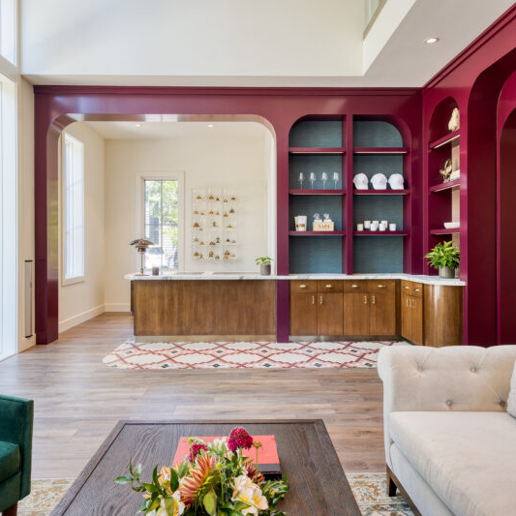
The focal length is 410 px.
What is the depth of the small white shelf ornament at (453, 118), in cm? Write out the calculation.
Edges: (454, 107), (454, 131)
Physical size ≈ 25.9 cm
Size in the image = 131 − 107 = 24 px
Depth = focal length × physical size / size in the image = 410 × 25.9 / 24 = 442.5 cm
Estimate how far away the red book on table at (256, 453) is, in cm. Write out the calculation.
Edges: (174, 455), (278, 455)
Physical size ≈ 36.5 cm
Size in the image = 278 − 174 = 104 px
Depth = focal length × physical size / size in the image = 410 × 36.5 / 104 = 143.9 cm
